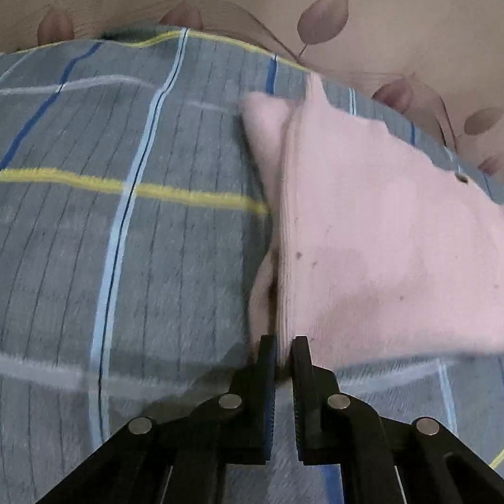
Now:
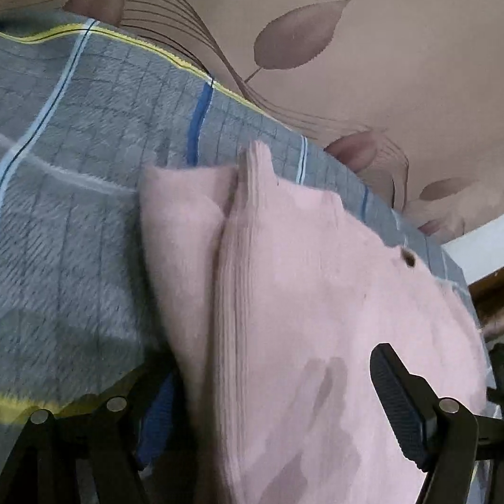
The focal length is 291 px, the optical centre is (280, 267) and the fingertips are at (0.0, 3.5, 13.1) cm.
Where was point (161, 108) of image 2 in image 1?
[245, 74]
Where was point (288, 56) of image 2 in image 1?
[323, 33]
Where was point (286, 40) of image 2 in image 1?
[318, 23]
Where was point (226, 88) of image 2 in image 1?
[286, 60]
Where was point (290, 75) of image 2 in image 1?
[328, 46]
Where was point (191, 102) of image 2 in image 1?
[264, 70]
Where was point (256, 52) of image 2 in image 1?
[300, 34]
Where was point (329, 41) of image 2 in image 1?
[347, 17]
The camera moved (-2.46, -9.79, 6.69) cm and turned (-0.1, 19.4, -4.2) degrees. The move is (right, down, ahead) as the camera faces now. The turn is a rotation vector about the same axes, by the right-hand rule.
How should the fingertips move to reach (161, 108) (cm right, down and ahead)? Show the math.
Match in image 1: (245, 74)
Lens distortion: too large to triangulate
Estimated depth ≈ 15.3 cm
Right of the camera ≈ -7.5 cm
Down from the camera ≈ -10.0 cm
From the fingertips = (right, down, depth) − fingertips = (-7.5, -10.0, 15.3) − (0.0, 3.5, 13.1) = (-7.5, -13.5, 2.2) cm
Between the fingers? no
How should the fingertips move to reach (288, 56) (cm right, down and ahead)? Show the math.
Match in image 1: (323, 33)
Lens distortion: too large to triangulate
Estimated depth ≈ 19.2 cm
Right of the camera ≈ 0.6 cm
Down from the camera ≈ -17.2 cm
From the fingertips = (right, down, depth) − fingertips = (0.6, -17.2, 19.2) − (0.0, 3.5, 13.1) = (0.6, -20.7, 6.1) cm
Between the fingers? no
